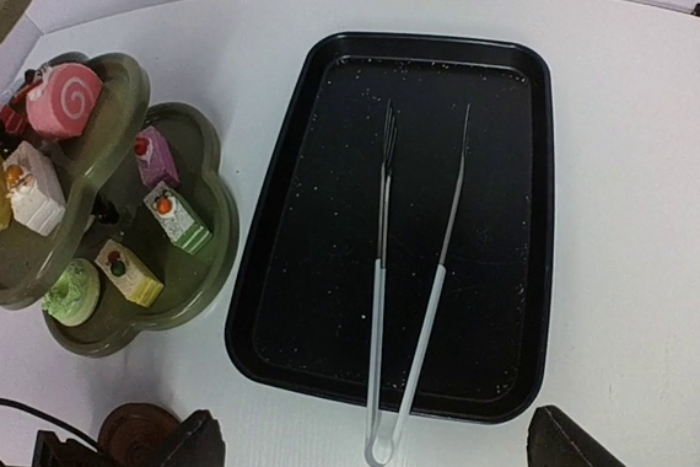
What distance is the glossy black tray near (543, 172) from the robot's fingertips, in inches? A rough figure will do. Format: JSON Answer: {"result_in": 11}
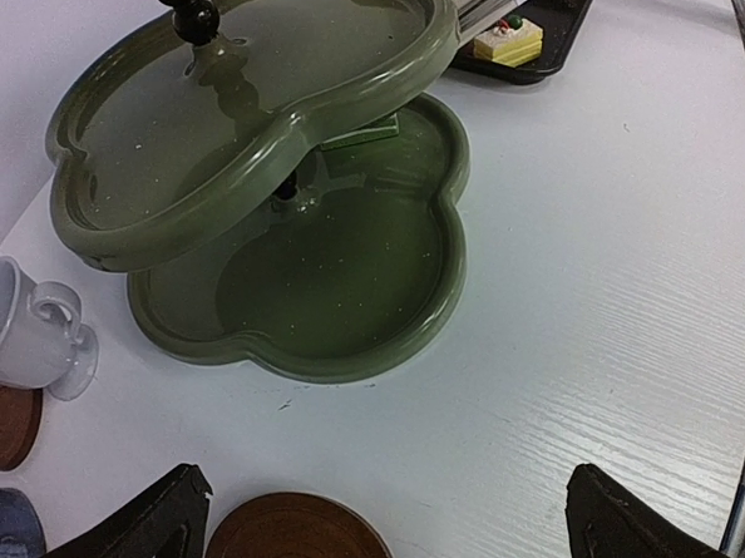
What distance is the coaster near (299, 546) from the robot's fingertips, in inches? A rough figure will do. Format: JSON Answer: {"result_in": 6}
